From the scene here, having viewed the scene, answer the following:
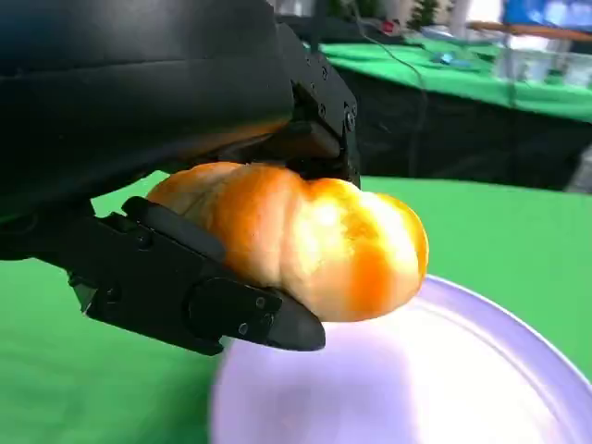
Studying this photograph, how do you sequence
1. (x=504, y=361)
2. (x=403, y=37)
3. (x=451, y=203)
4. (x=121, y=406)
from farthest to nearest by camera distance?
(x=403, y=37), (x=451, y=203), (x=504, y=361), (x=121, y=406)

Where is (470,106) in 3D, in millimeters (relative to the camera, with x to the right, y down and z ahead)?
(346, -239, 740)

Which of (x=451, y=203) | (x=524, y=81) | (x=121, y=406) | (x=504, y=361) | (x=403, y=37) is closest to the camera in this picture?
(x=121, y=406)

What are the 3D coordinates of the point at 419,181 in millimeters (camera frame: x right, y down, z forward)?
(154, -54, 474)

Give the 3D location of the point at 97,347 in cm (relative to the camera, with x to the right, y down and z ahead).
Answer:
(-12.2, 7.5, 21.6)

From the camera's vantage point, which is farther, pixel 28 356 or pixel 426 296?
pixel 426 296

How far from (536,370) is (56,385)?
0.884ft

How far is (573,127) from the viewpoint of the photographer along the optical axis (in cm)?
73.9

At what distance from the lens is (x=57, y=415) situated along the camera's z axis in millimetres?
180

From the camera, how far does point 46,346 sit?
0.701ft

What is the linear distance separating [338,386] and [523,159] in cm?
77.8

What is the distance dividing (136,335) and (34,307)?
3.02 inches

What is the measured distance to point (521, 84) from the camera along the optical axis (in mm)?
718

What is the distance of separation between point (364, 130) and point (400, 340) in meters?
0.620

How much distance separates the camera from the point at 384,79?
28.57 inches

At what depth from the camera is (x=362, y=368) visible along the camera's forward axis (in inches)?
8.44

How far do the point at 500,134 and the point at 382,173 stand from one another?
0.257 meters

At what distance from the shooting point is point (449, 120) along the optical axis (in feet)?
2.485

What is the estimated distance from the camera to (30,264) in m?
0.275

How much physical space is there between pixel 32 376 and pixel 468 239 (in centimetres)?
35.7

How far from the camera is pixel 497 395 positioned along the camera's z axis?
0.203m

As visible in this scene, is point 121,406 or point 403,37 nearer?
point 121,406
